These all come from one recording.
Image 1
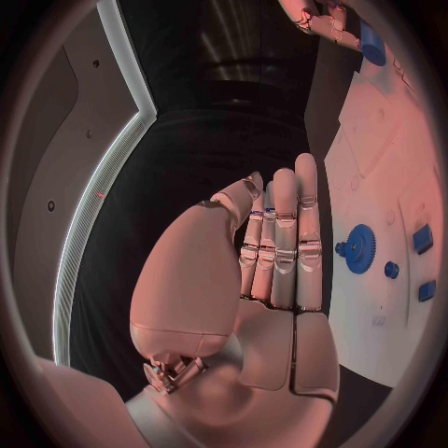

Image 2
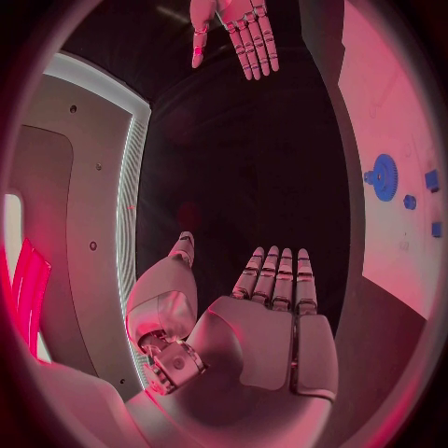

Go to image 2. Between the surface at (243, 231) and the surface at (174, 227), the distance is twenty-two inches.
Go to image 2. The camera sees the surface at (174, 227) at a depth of thirty-seven inches.
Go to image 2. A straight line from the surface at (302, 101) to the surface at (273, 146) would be twelve inches long.
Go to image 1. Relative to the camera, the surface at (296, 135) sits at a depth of thirty-three inches.
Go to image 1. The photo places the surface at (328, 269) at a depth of nine inches.
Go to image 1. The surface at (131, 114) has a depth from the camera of forty-one inches.
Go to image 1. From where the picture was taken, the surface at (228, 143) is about thirty-five inches away.
